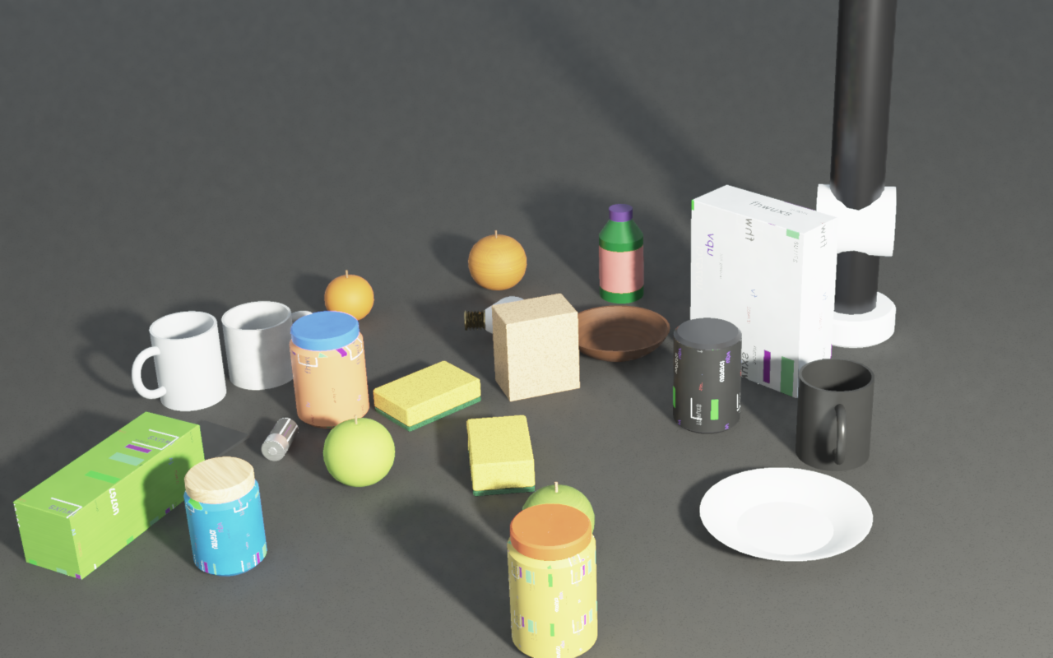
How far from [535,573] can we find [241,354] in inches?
24.99

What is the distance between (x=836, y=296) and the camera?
1878 mm

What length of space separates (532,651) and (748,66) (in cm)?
180.9

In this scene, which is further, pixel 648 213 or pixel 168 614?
pixel 648 213

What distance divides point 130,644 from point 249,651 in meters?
0.112

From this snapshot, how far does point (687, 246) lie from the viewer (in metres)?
2.175

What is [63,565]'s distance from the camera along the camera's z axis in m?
1.503

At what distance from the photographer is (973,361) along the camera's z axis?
6.017ft

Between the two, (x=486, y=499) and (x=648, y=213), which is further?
(x=648, y=213)

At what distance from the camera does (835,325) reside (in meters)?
1.867

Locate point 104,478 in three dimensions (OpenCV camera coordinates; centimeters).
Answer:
(-41.6, 14.7, 153.2)

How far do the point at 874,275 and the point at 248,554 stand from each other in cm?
83.1

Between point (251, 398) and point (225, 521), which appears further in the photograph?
point (251, 398)

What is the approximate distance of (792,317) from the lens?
1.732 metres

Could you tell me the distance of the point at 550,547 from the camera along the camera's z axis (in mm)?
1306

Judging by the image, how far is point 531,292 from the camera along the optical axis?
2.056m

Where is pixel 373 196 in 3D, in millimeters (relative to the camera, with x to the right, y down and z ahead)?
(-235, -203, 2394)

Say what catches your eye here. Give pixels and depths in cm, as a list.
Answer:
- box (535, 346): 176.9 cm
- sponge (500, 456): 160.6 cm
